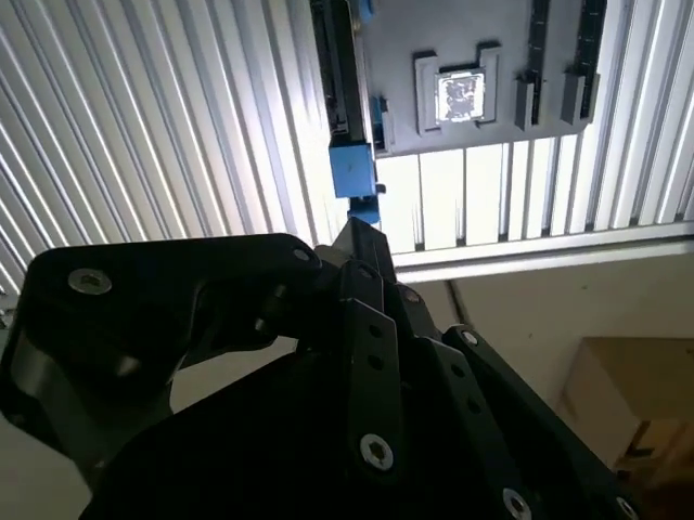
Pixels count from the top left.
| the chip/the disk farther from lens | The chip |
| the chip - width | 3.4 cm |
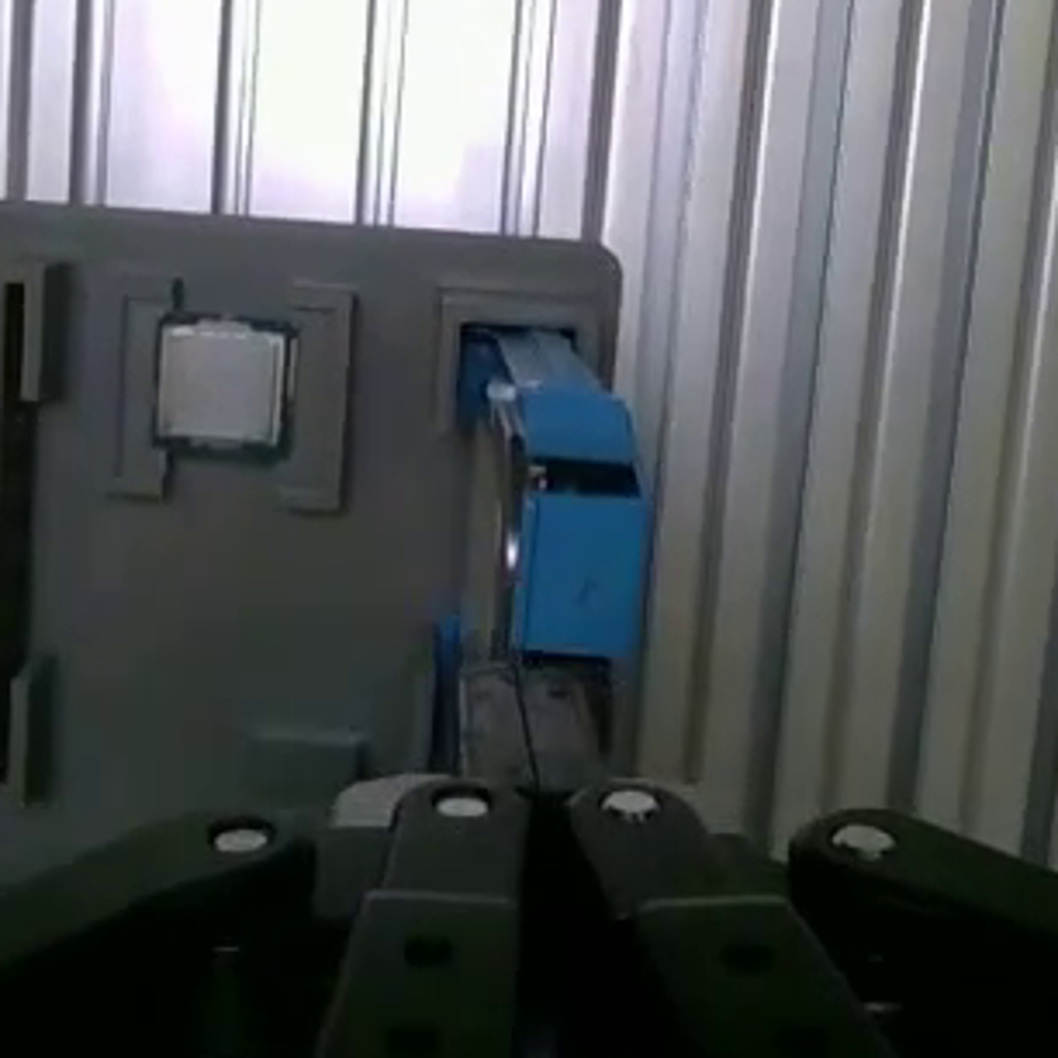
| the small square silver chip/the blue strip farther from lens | The small square silver chip |
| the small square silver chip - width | 3.3 cm |
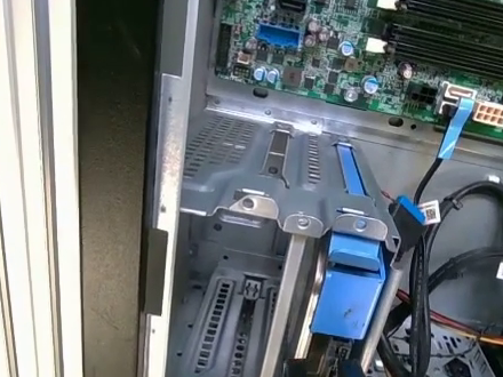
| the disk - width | 2.1 cm |
